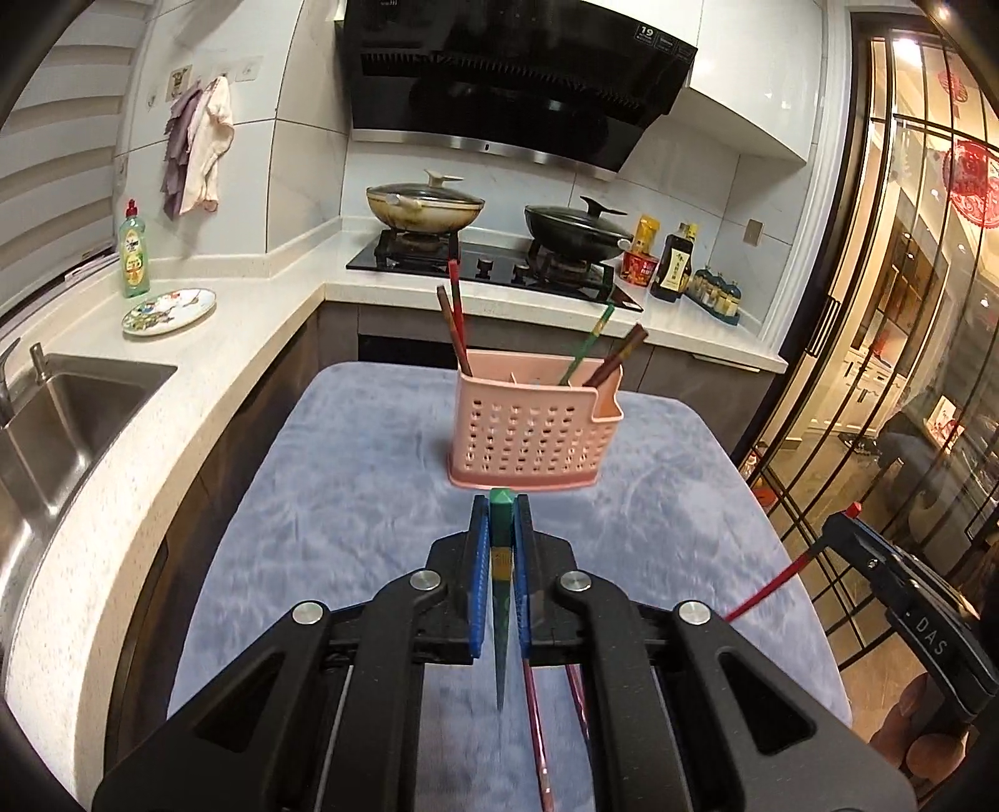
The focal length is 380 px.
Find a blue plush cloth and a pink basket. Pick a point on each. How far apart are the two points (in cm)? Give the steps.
Blue plush cloth: pixel (348, 500), depth ≈ 38.5 cm
Pink basket: pixel (525, 432), depth ≈ 39.8 cm
Gap in the image plane ≈ 20.5 cm
Depth gap = 39.8 - 38.5 = 1.3 cm
Total distance = √(gap in the image plane² + depth gap²) = √(20.5² + 1.3²) = 20.5 cm
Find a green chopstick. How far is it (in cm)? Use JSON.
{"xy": [587, 342], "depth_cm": 41.9}
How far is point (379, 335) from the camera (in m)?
0.826
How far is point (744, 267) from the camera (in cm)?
116.1
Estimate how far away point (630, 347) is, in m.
0.359
